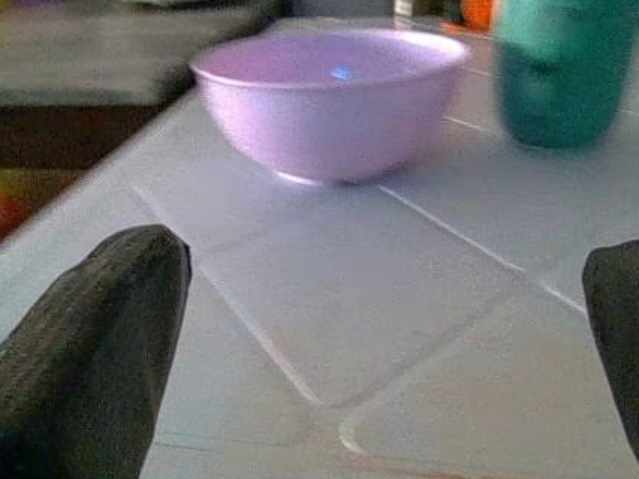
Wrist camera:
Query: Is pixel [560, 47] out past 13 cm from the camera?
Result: Yep.
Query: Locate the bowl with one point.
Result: [329, 98]
